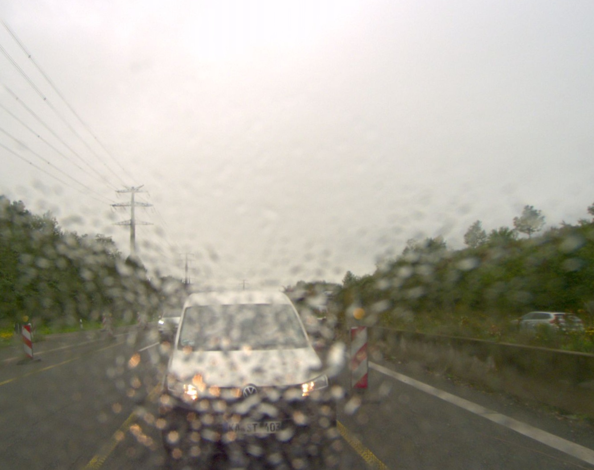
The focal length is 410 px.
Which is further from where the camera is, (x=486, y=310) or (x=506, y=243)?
(x=506, y=243)

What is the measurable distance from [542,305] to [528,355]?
50287mm

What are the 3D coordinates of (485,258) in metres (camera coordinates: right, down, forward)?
(27.24, 4.20, 69.00)

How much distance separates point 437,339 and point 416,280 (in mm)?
70647

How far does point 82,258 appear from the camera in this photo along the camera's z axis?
171ft

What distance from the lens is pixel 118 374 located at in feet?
30.6

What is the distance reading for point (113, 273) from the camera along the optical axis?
226 feet

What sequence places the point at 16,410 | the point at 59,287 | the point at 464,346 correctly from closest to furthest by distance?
the point at 16,410 < the point at 464,346 < the point at 59,287

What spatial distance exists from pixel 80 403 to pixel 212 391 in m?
4.54

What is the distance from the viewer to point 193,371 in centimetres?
395

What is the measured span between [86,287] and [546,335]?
48756 mm

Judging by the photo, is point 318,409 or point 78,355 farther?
point 78,355

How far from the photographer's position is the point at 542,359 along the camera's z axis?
6.59 metres

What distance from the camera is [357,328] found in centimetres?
1583

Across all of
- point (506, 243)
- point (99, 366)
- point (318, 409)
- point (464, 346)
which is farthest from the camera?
point (506, 243)

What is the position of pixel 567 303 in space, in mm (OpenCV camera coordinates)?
(28118, 7942, 49992)

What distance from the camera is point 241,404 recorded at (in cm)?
339

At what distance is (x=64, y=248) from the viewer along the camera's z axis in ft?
171

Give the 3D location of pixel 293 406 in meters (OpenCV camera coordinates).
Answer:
(-0.04, 1.53, 3.50)

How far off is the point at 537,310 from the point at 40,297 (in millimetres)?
53871

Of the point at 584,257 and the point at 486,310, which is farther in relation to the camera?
the point at 486,310

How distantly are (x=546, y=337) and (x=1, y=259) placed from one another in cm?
4422

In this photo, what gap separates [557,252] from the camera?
58.0m
